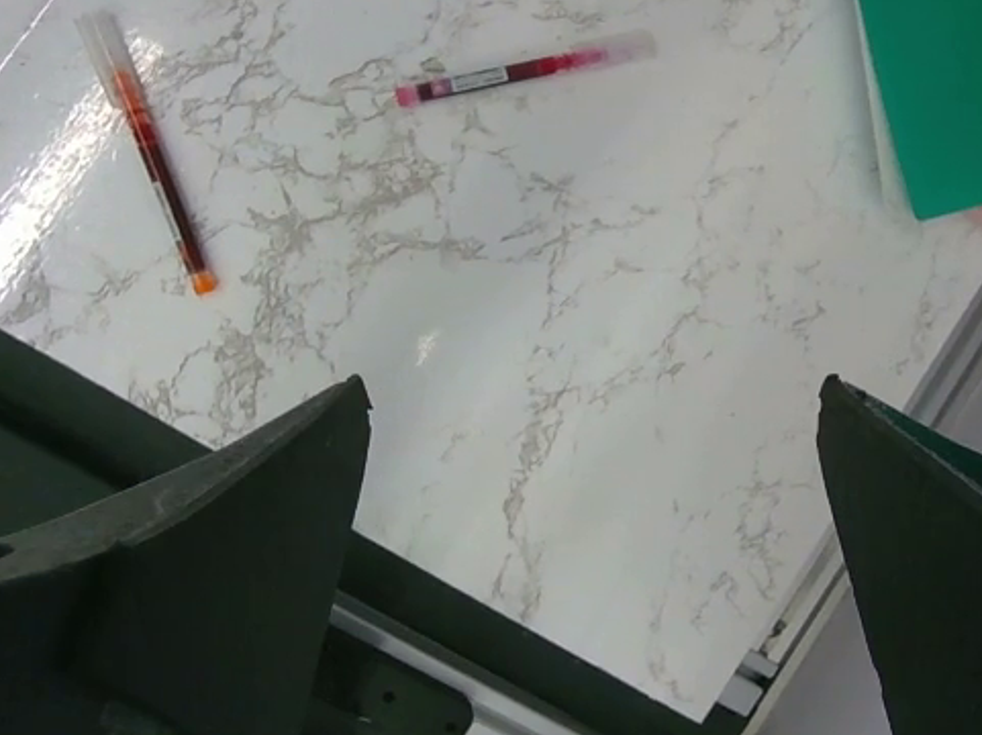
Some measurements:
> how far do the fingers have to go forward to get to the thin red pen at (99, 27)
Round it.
26 cm or so.
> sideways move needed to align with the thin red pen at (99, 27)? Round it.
Best guess: 23 cm left.
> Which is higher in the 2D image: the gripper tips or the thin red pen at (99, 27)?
In the 2D image, the thin red pen at (99, 27) appears higher than the gripper tips.
